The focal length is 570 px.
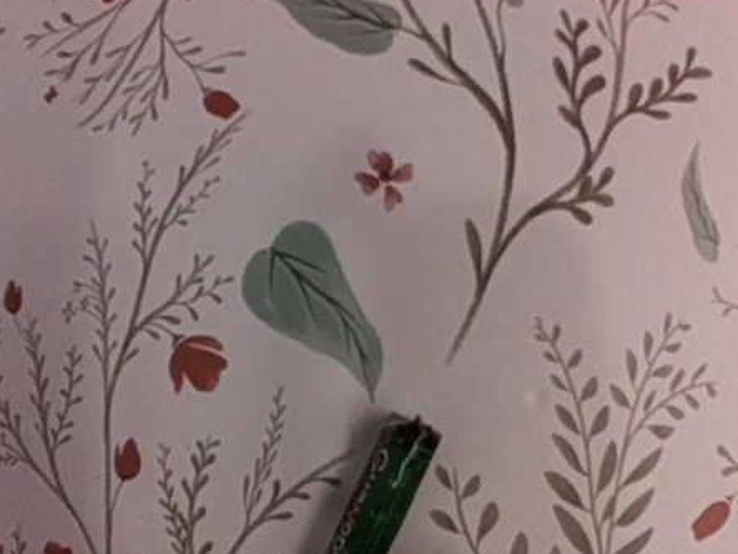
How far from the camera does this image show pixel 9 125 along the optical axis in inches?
4.53

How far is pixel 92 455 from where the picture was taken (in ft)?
0.330

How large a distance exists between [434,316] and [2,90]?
0.118 meters

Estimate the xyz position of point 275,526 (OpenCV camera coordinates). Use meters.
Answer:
(-0.017, 0.045, 0.096)

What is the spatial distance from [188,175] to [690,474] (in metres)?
0.115

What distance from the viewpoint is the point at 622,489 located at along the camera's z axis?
93mm

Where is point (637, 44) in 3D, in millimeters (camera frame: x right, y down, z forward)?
(58, -52, 108)

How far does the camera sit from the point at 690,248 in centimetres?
10.0

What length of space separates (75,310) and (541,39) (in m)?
0.111

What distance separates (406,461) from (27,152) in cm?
10.7

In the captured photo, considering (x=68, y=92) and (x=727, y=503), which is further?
(x=68, y=92)

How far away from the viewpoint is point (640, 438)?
94 mm

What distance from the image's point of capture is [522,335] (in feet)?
0.326

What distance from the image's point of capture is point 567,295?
3.93 inches

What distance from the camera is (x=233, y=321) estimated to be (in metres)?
0.103
